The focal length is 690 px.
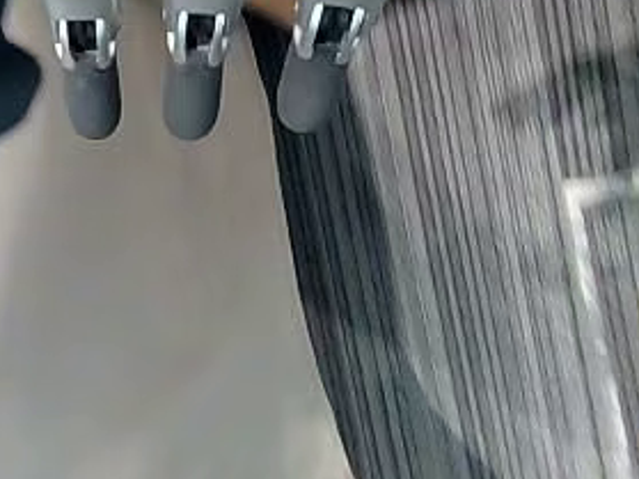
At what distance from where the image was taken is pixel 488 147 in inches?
24.15

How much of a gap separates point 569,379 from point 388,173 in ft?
0.724

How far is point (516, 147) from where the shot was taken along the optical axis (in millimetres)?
609

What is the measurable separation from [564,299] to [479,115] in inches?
6.32

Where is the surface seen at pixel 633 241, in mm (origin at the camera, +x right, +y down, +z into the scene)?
(228, 4, 600)

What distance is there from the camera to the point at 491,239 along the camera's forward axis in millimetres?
620

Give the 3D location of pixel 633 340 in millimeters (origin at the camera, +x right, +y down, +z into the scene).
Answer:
(234, 80, 608)

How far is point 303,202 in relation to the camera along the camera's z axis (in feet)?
2.131

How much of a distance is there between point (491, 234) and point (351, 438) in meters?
0.220

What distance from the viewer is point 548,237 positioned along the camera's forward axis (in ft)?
2.006

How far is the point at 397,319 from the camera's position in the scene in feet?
2.109

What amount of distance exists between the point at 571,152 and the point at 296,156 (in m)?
0.212

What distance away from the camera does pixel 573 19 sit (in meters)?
0.591

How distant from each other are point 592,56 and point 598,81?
0.76 inches

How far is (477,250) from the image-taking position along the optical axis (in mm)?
623

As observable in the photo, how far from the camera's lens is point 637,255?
0.600m

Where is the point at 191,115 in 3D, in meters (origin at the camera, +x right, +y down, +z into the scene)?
(-0.034, -0.033, 0.184)
